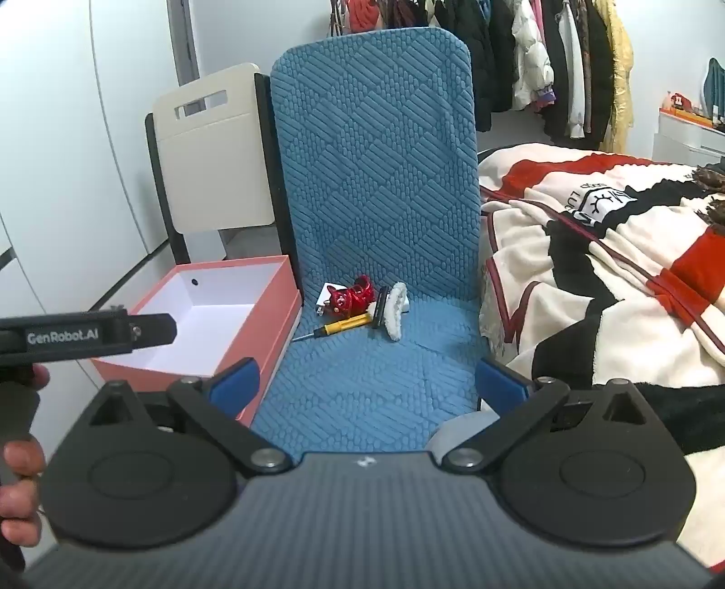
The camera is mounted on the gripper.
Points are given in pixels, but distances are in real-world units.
As the crow flies, point (391, 198) to point (204, 108) is 0.43 m.
As far as I can tell, point (314, 232) is 0.65 m from the camera.
From point (314, 232) to point (379, 365) it is 0.28 m.
